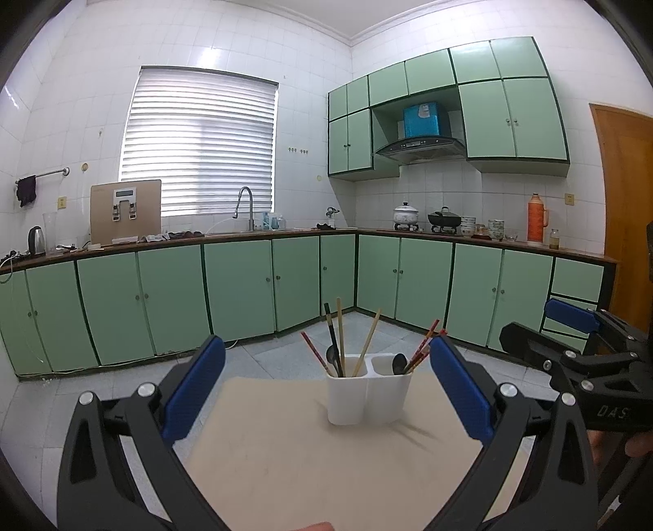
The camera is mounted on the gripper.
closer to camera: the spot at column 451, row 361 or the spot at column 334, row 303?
In the depth comparison of the spot at column 451, row 361 and the spot at column 334, row 303, the closer one is the spot at column 451, row 361.
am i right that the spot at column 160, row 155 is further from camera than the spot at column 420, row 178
no
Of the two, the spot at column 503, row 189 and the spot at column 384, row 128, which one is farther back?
Between the spot at column 384, row 128 and the spot at column 503, row 189, the one that lies farther from the camera is the spot at column 384, row 128.
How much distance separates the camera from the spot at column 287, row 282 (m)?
By my estimate, the spot at column 287, row 282 is 1.85 m from the camera.
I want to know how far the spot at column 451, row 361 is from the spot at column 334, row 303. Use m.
Measured point to point, the spot at column 451, row 361 and the spot at column 334, row 303 are 2.17 m apart.
